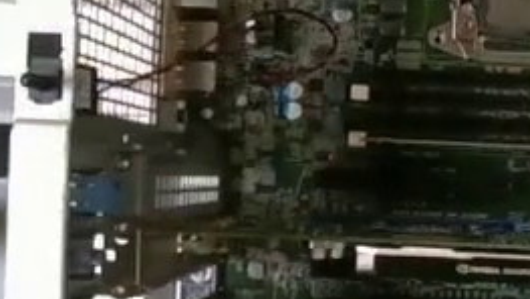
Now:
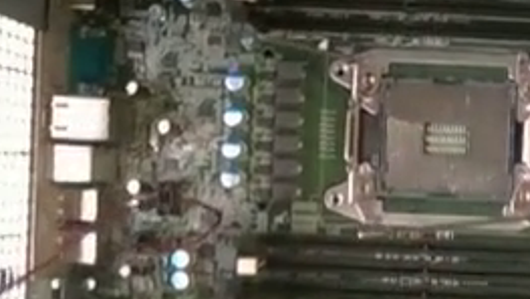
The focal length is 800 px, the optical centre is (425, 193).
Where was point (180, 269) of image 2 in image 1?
[293, 100]
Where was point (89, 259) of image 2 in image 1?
[209, 87]
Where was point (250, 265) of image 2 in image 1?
[363, 92]
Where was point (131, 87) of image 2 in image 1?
out of view
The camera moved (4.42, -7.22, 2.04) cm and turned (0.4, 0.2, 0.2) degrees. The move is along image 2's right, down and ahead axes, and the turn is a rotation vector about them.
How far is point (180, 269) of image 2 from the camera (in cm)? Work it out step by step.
Same point in image 1: (293, 100)
Lens distortion: small
Corrected for the turn = (293, 100) rotated by (-0.4, -0.2, -0.2) degrees = (290, 106)
Disparity in y = 106 − 269 = -163 px
Pixels from centre = 106 − 193 = -87 px
Depth = (focal length × move down − pixels from centre × move ahead) / disparity = (800 × (-7.22) − (-87) × 2.04) / (-163) = (-5776 − (-177.48)) / (-163) = -5598.52 / (-163) = 34.3 cm
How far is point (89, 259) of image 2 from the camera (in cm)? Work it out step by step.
Same point in image 1: (209, 87)
Lens distortion: small
Corrected for the turn = (209, 87) rotated by (-0.4, -0.2, -0.2) degrees = (206, 93)
Disparity in y = 93 − 259 = -166 px
Pixels from centre = 93 − 193 = -100 px
Depth = (focal length × move down − pixels from centre × move ahead) / disparity = (800 × (-7.22) − (-100) × 2.04) / (-166) = (-5776 − (-204)) / (-166) = -5572 / (-166) = 33.6 cm
